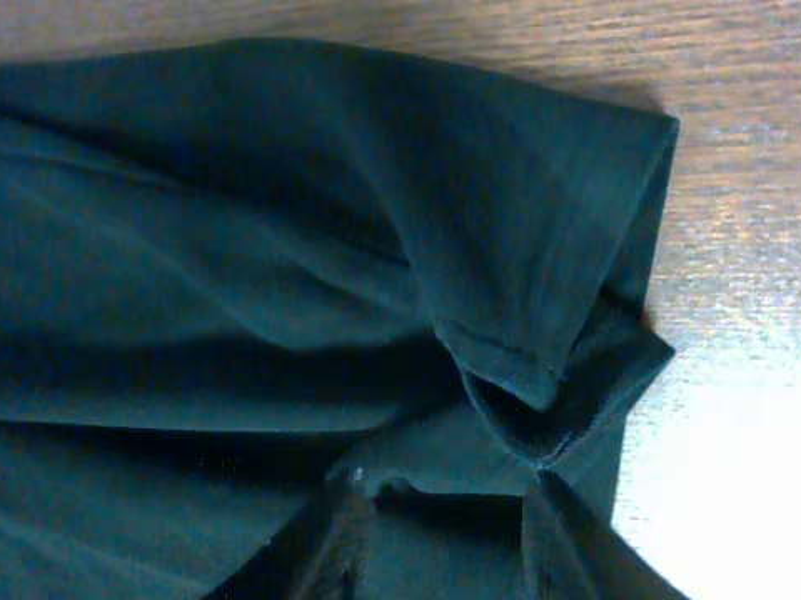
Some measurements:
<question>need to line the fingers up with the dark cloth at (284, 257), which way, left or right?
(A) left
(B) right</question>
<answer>(A) left</answer>
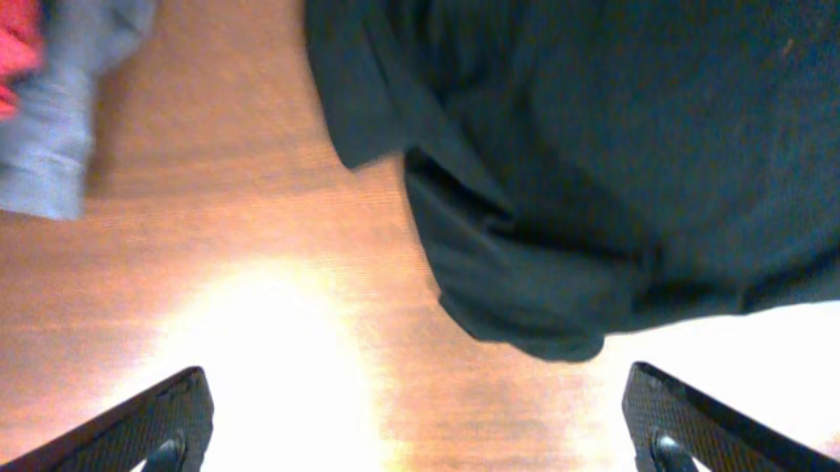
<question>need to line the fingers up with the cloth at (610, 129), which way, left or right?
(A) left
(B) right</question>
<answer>(B) right</answer>
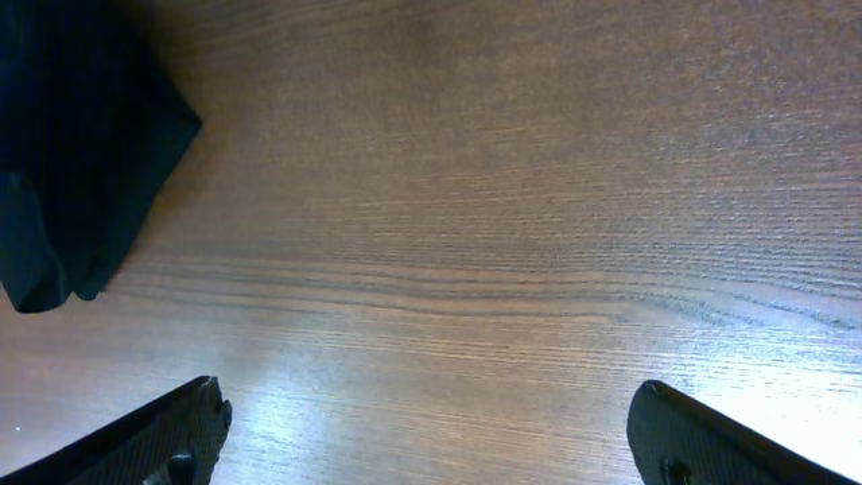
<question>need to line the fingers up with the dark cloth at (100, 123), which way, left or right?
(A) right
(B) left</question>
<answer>(B) left</answer>
